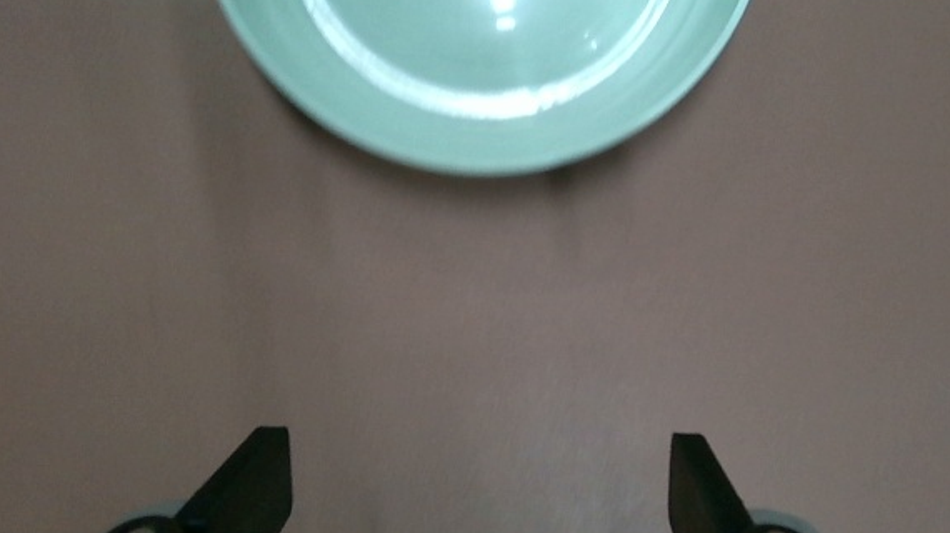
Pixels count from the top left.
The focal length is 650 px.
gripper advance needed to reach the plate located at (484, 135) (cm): 7.7
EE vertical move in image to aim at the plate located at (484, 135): up
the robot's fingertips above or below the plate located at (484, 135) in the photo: below
